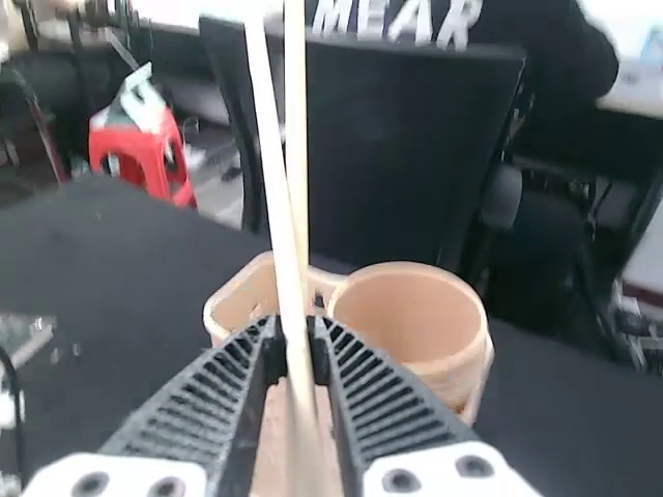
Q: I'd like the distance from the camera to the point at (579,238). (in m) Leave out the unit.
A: 0.967
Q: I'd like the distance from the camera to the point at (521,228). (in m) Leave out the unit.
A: 0.959
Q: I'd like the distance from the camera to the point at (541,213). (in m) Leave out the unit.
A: 0.936
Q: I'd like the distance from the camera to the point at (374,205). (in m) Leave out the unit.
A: 0.775
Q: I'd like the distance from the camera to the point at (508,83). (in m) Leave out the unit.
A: 0.590
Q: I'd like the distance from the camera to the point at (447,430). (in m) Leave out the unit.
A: 0.086
